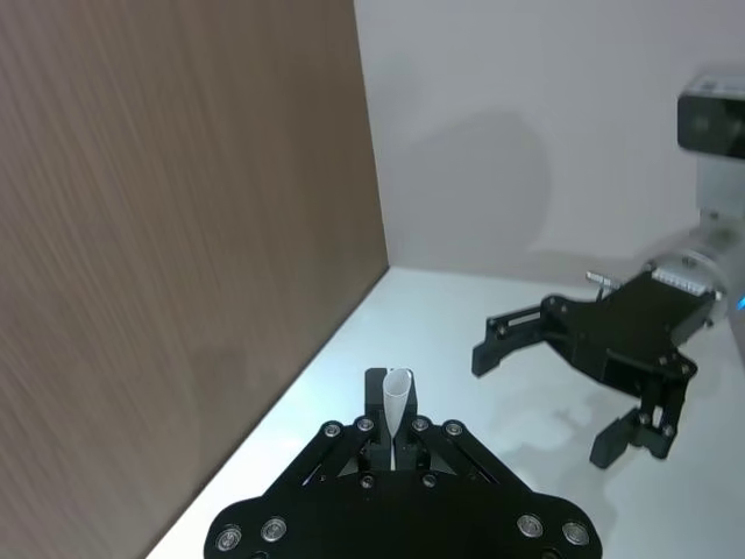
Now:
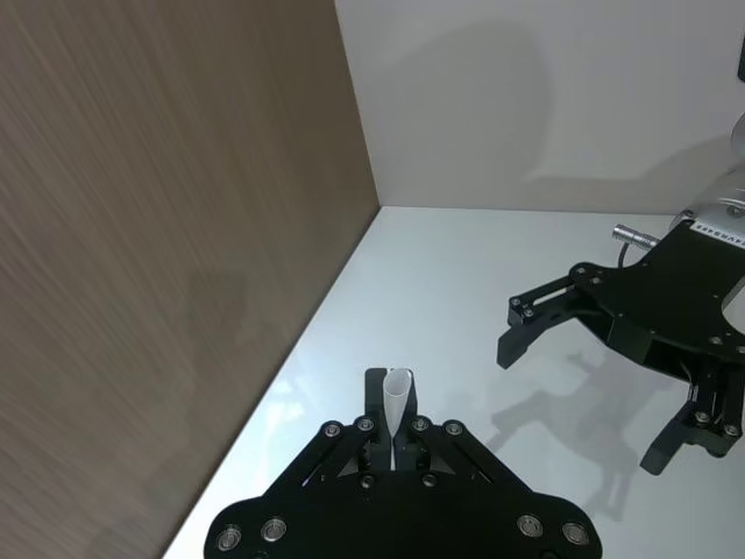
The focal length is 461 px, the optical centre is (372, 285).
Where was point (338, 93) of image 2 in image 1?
[359, 160]
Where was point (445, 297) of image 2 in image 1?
[441, 351]
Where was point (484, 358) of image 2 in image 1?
[474, 408]
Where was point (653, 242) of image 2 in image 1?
[618, 286]
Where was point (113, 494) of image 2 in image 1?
[104, 490]
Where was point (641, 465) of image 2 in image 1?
[591, 459]
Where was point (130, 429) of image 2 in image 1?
[131, 428]
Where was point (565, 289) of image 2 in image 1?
[537, 315]
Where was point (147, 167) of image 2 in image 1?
[186, 194]
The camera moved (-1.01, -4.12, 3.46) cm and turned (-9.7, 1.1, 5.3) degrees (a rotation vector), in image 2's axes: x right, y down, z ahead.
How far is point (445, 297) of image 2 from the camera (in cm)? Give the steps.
Match in image 1: (441, 351)
Lens distortion: small
With the camera's turn undone = (441, 351) rotated by (9.7, -1.1, -5.3) degrees = (434, 266)
Parallax in y = 266 - 297 = -31 px
Pixels from centre = 266 - 285 = -19 px
Depth = (focal length * move down - pixels from centre * move ahead) / parallax = (461 * (-4.12) - (-19) * 3.46) / (-31) = (-1899.32 - (-65.74)) / (-31) = -1833.58 / (-31) = 59.1 cm
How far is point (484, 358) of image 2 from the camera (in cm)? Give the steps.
Match in image 1: (474, 408)
Lens distortion: small
With the camera's turn undone = (474, 408) rotated by (9.7, -1.1, -5.3) degrees = (469, 318)
Parallax in y = 318 - 358 = -40 px
Pixels from centre = 318 - 285 = 33 px
Depth = (focal length * move down - pixels from centre * move ahead) / parallax = (461 * (-4.12) - 33 * 3.46) / (-40) = (-1899.32 - 114.18) / (-40) = -2013.5 / (-40) = 50.3 cm
